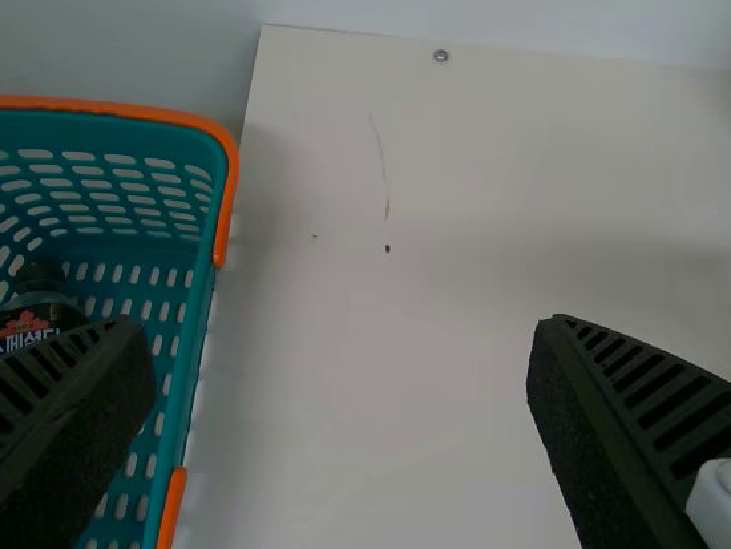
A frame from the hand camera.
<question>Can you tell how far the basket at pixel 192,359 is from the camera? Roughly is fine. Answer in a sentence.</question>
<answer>Seen from the camera, the basket at pixel 192,359 lies at a depth of 0.33 metres.</answer>
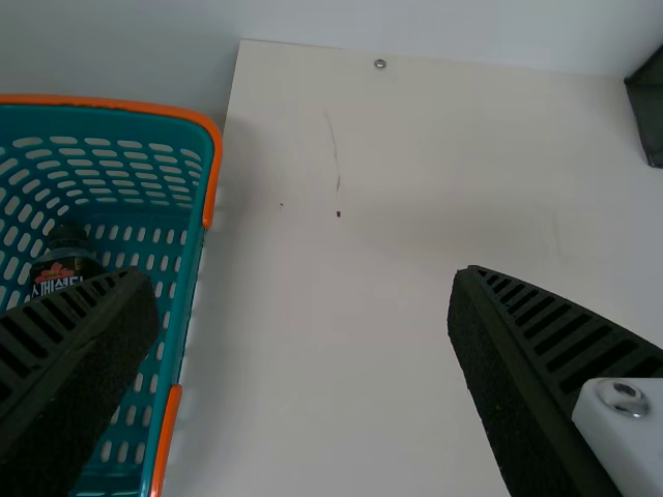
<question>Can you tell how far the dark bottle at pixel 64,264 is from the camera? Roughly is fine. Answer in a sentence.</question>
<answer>Seen from the camera, the dark bottle at pixel 64,264 lies at a depth of 0.44 metres.</answer>
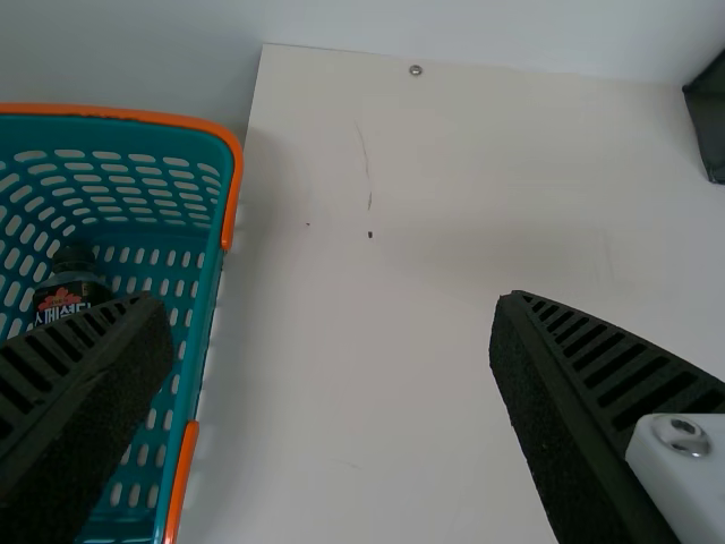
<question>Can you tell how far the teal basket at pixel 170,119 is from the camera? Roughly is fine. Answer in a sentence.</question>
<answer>Seen from the camera, the teal basket at pixel 170,119 lies at a depth of 0.38 metres.</answer>
